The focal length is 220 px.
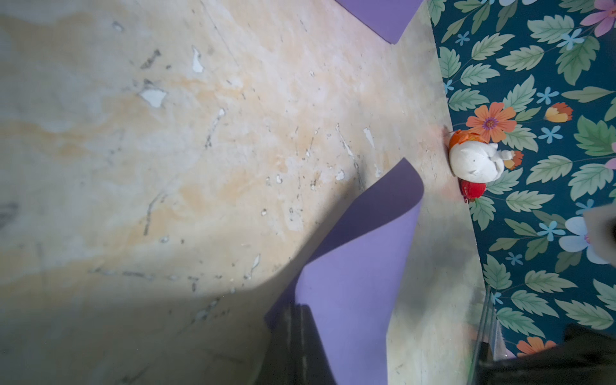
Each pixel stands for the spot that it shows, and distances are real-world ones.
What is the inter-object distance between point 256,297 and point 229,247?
0.02 metres

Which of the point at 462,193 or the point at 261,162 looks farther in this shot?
the point at 462,193

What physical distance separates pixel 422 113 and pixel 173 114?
0.989 ft

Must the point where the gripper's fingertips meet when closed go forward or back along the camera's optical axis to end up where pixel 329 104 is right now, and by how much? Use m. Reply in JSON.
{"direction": "forward", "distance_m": 0.040}

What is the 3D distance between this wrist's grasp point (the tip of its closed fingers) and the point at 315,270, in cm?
2.0

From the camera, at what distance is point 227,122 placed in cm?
8.5

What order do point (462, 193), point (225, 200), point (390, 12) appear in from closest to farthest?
1. point (225, 200)
2. point (390, 12)
3. point (462, 193)

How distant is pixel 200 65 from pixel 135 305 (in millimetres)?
78

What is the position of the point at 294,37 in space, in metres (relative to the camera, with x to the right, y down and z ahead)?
(-0.002, -0.083, 0.121)

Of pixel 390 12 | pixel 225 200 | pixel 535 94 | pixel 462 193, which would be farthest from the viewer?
pixel 535 94

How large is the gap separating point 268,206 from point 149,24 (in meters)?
0.07

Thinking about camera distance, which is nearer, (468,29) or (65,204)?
(65,204)

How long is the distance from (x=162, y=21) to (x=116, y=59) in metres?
0.02

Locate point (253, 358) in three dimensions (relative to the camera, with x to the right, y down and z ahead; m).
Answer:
(-0.016, 0.055, 0.077)

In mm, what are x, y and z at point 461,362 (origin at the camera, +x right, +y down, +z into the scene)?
(200, 192, 260)

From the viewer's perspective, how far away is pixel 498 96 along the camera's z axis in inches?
19.53

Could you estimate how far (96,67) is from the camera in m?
0.06

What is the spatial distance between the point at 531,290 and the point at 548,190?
210 mm

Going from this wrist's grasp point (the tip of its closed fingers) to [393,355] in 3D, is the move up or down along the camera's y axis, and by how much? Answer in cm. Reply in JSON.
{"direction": "down", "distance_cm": 5.9}

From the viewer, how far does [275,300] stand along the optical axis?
0.09m

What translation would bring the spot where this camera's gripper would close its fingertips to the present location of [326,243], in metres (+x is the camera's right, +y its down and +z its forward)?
(0.015, -0.027, 0.014)

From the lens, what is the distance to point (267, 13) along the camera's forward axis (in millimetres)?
109

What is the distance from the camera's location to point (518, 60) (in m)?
0.47

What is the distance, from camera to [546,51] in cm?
44.4

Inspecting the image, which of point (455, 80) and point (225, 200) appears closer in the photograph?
point (225, 200)

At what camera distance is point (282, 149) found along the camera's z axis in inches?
4.04

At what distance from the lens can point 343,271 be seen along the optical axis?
10.8 centimetres
